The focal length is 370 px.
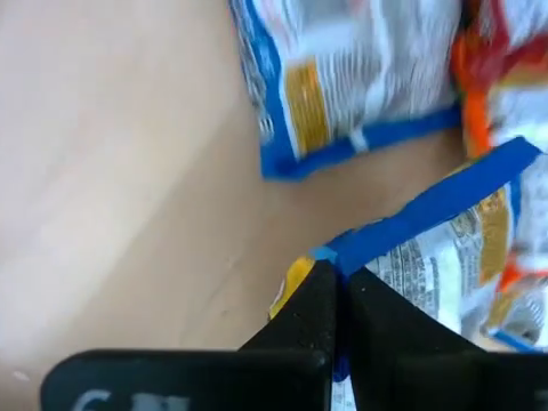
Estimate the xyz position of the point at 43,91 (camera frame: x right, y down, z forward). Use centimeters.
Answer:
(-10.3, -5.1, 17.3)

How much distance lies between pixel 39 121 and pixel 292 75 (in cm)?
11.8

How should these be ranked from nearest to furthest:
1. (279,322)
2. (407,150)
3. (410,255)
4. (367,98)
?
(279,322) < (410,255) < (367,98) < (407,150)

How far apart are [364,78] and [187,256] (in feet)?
0.40

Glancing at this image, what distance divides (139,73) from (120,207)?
2.51 inches

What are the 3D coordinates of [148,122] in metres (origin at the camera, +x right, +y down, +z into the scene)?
(-0.058, -0.039, 0.177)

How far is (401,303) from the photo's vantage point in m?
0.07

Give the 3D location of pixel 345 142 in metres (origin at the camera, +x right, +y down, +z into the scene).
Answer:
(0.035, -0.031, 0.180)

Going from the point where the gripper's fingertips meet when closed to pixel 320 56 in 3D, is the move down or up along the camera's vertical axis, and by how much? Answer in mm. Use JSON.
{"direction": "up", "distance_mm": 82}

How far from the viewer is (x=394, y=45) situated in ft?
0.54

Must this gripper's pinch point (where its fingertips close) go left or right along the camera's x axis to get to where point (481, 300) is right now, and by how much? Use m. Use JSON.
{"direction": "right", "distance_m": 0.059}

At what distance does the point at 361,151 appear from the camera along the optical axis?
0.19 metres

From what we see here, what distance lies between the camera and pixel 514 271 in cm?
16.2

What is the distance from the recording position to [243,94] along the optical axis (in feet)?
0.58

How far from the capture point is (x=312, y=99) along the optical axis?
16.2 cm

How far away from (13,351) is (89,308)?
0.04 meters

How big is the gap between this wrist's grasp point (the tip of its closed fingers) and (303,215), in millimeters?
87

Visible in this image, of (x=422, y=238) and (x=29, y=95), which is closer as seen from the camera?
(x=422, y=238)

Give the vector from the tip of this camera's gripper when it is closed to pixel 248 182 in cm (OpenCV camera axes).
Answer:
(-3.0, -3.2, 7.9)

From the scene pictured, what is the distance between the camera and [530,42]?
15.5 centimetres

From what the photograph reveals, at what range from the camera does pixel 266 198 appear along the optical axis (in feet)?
0.62

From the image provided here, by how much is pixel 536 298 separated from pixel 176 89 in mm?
200

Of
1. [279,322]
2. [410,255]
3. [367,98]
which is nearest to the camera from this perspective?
[279,322]

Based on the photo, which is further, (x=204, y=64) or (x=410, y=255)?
(x=204, y=64)

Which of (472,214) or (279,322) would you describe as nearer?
(279,322)

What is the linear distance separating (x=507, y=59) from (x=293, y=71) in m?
0.10

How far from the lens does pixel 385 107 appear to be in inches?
6.89
